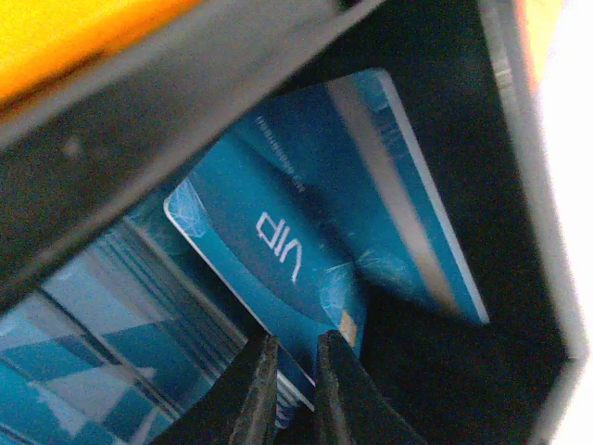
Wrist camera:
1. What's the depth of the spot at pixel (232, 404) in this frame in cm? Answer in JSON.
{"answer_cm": 5.7}
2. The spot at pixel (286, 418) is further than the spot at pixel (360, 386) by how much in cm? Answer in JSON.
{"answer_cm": 5.2}
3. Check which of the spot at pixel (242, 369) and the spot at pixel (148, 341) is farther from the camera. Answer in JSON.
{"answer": "spot at pixel (148, 341)"}
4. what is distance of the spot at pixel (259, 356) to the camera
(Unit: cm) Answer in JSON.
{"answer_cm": 7.5}
